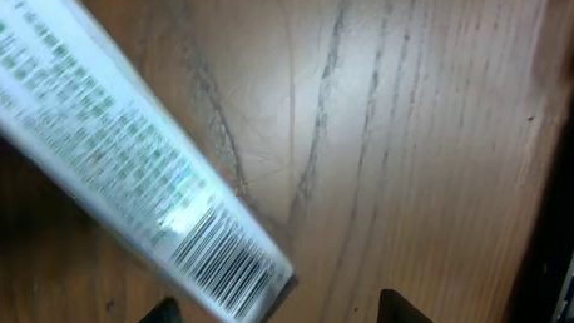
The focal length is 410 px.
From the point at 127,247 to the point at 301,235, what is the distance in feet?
0.219

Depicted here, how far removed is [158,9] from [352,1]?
66mm

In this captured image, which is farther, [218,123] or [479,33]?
[479,33]

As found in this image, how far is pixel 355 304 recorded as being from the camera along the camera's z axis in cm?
18.8

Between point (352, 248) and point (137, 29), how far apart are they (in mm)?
121

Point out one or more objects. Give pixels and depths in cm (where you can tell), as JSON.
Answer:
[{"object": "long white package", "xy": [100, 157]}, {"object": "table", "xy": [426, 119], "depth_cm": 17.3}]

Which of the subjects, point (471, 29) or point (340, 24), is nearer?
point (340, 24)

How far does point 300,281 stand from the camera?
0.170 m

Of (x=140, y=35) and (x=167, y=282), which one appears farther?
(x=167, y=282)

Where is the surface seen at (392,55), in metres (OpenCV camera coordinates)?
(0.040, -0.040, 0.157)

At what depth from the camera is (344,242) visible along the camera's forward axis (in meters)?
0.174

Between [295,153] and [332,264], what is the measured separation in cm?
5.6

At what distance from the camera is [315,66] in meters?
0.145

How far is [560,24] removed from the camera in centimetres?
18.9

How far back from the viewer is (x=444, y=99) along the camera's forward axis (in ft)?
0.569

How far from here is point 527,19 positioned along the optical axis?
18.0cm

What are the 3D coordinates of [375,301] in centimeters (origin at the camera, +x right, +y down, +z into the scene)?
(4.2, 6.7, 19.3)

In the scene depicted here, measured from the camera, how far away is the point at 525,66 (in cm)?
18.8
